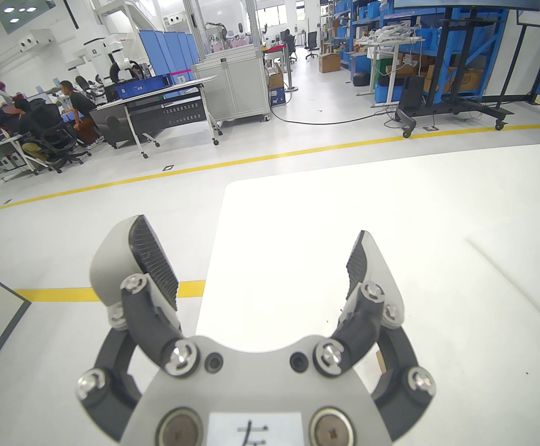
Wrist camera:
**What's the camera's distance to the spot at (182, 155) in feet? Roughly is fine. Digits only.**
9

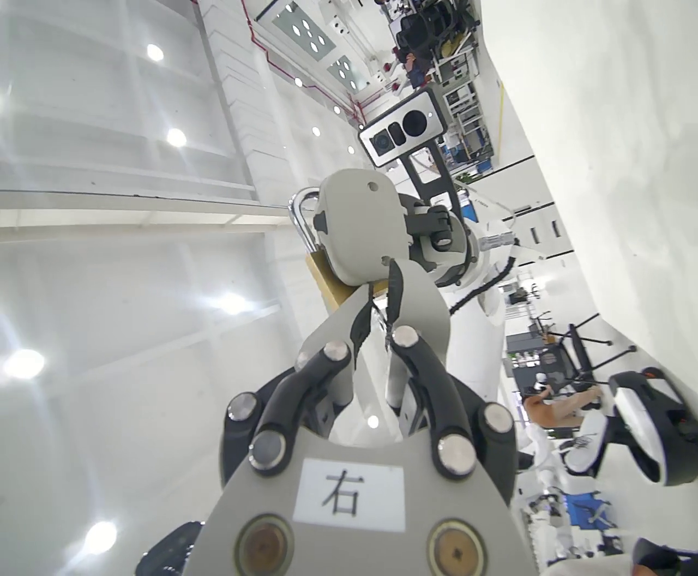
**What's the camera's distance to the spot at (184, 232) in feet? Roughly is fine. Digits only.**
10

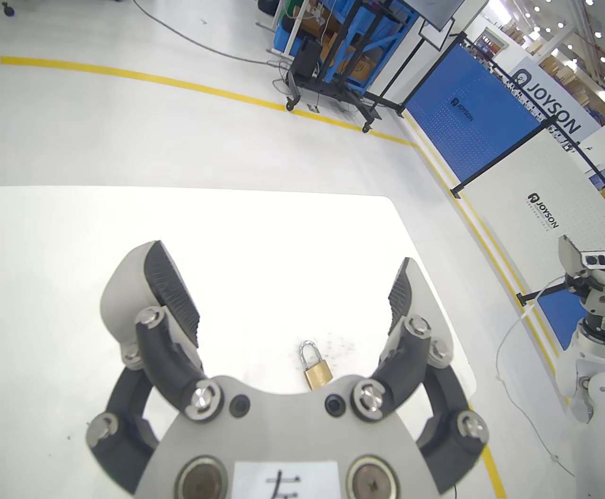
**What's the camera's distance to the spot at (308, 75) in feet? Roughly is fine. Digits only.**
7

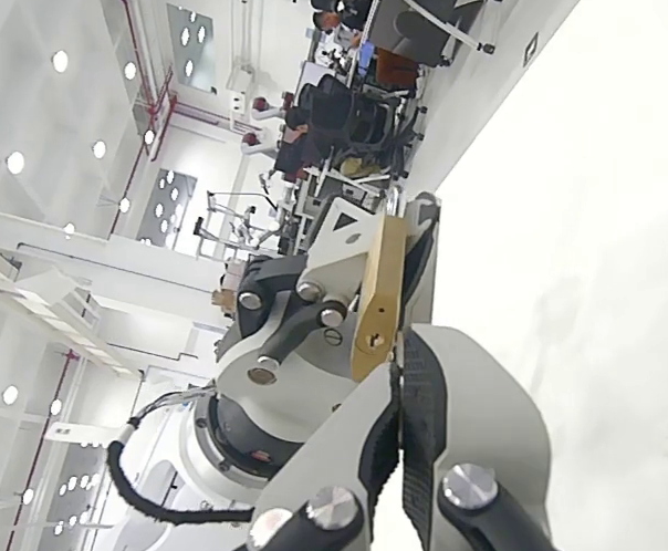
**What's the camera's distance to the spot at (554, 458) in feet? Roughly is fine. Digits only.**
1

